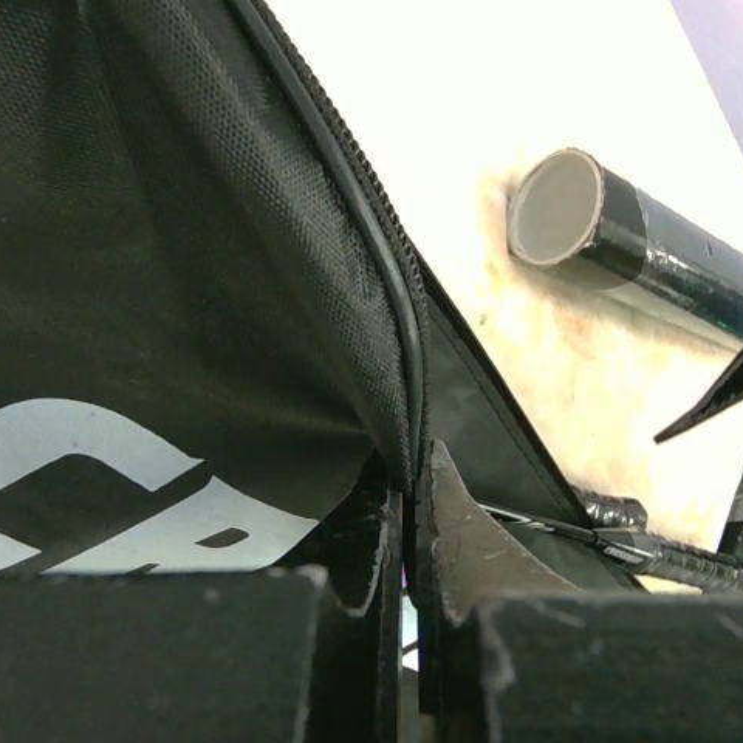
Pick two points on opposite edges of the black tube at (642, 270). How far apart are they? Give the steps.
Actual span: about 6.0 cm
Opposite edges: (622, 303), (678, 215)
Span in pixels = sqrt((678 - 622)^2 + (303 - 215)^2) = 104 px
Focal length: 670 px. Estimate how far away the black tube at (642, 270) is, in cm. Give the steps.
Depth = focal length * actual span / span in pixels = 670 * 6.0 / 104 = 38.7 cm
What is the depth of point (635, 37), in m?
0.56
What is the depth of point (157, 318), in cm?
15.3
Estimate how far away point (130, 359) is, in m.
0.16
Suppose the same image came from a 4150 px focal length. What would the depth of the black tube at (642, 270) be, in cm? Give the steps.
Depth = focal length * actual span / span in pixels = 4150 * 6.0 / 104 = 239.4 cm
